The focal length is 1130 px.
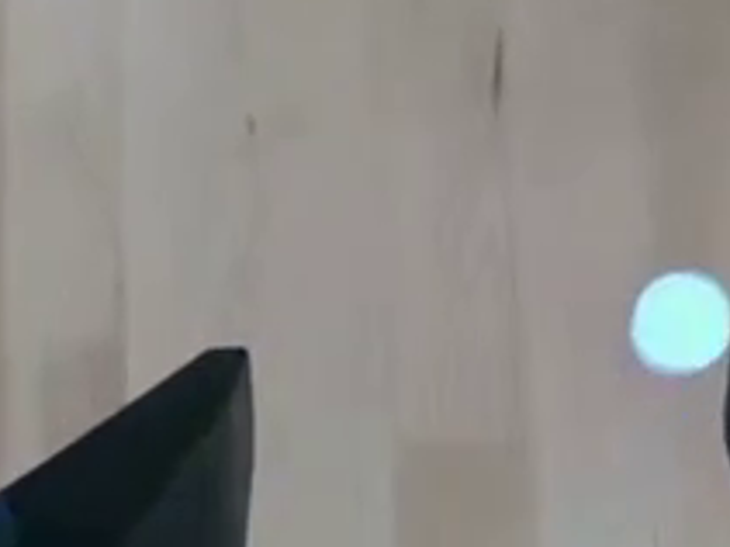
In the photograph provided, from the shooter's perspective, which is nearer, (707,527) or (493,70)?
(707,527)

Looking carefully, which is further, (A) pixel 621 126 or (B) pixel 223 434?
(A) pixel 621 126

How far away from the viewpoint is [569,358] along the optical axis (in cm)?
36.7

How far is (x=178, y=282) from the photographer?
1.320 ft

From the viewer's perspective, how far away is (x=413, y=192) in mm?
385

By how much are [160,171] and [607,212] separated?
160mm

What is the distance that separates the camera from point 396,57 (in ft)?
1.28

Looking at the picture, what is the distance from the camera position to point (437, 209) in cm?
38.2

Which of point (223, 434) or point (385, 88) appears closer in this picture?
point (223, 434)

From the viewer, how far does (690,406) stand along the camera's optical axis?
35.7 centimetres

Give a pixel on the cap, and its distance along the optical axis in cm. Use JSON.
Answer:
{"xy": [686, 323], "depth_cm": 29.8}

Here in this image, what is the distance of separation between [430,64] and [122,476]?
32.7 cm

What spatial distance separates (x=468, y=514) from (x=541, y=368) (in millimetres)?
53

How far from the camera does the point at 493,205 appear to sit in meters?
0.38

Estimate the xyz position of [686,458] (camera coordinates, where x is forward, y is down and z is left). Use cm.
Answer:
(35.6, 5.8, -10.3)

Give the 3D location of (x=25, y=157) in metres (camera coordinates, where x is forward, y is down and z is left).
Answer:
(0.422, -0.044, 0.127)

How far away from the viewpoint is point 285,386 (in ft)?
1.28

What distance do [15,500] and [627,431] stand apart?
0.31 metres
